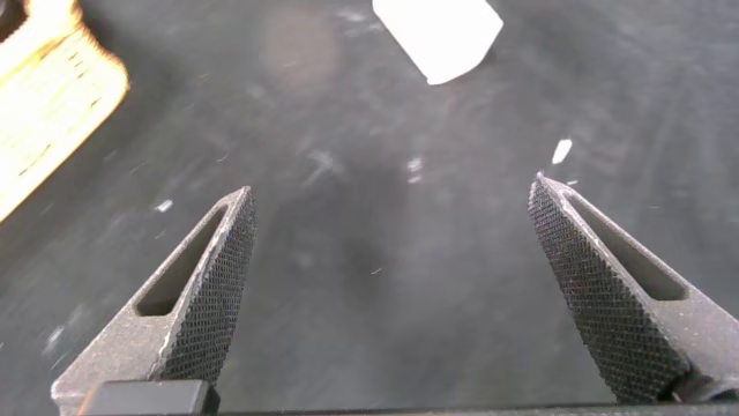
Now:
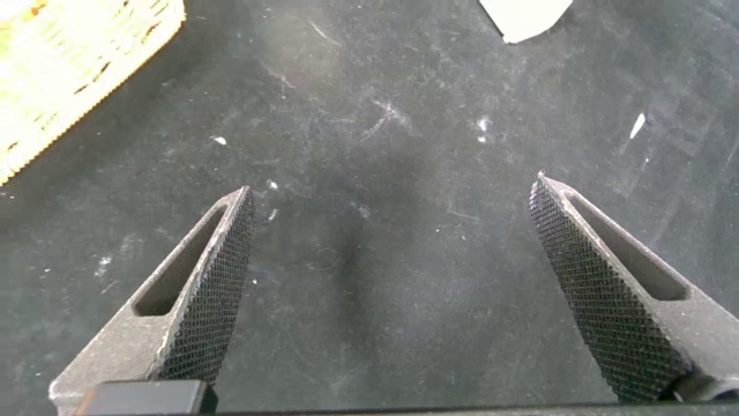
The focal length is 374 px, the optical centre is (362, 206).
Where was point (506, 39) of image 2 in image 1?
[431, 82]
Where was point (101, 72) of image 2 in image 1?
[43, 153]
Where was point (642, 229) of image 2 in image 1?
hidden
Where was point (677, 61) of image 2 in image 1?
[593, 88]
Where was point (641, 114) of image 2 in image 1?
[563, 141]
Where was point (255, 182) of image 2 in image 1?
hidden
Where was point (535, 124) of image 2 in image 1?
[464, 159]
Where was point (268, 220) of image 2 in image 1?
hidden
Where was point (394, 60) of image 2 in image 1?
[328, 112]
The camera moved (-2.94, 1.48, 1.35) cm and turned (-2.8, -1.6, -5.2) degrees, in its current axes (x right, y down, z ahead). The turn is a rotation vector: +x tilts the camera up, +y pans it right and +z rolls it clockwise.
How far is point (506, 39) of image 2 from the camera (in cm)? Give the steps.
In image 1: (431, 82)
Lens distortion: small
Without the rotation = (431, 82) rotated by (2.8, 1.6, 5.2) degrees = (455, 68)
Parallax in x = 455 - 506 = -51 px
Pixels from centre = 455 - 362 = 93 px
Depth = (focal length * move right - pixels from centre * move ahead) / parallax = (374 * (-2.94) - 93 * 1.35) / (-51) = (-1099.56 - 125.55) / (-51) = -1225.11 / (-51) = 24.0 cm
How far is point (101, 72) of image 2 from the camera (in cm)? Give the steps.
In image 1: (43, 153)
Lens distortion: small
Without the rotation = (43, 153) rotated by (2.8, 1.6, 5.2) degrees = (64, 108)
Parallax in x = 64 - 101 = -37 px
Pixels from centre = 64 - 362 = -298 px
Depth = (focal length * move right - pixels from centre * move ahead) / parallax = (374 * (-2.94) - (-298) * 1.35) / (-37) = (-1099.56 - (-402.3)) / (-37) = -697.26 / (-37) = 18.8 cm
